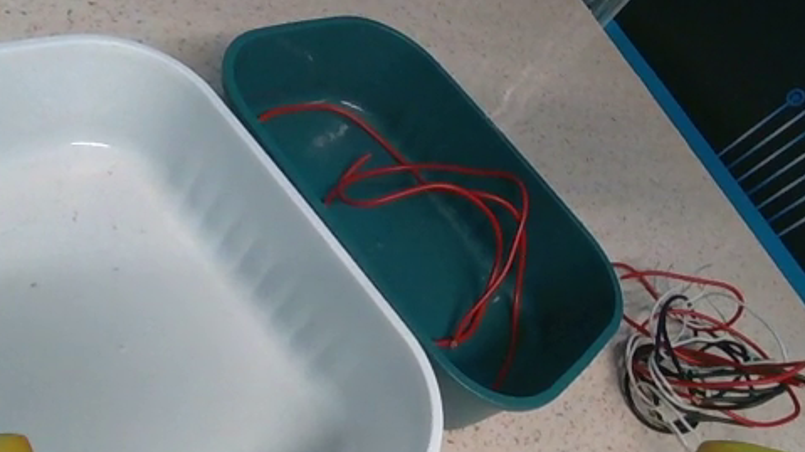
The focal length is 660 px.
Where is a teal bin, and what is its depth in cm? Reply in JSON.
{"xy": [424, 247], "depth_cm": 41.1}
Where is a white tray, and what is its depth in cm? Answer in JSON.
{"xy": [99, 278], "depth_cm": 30.0}
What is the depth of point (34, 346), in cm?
26.9
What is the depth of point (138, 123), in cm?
33.1
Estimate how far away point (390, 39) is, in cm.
42.2
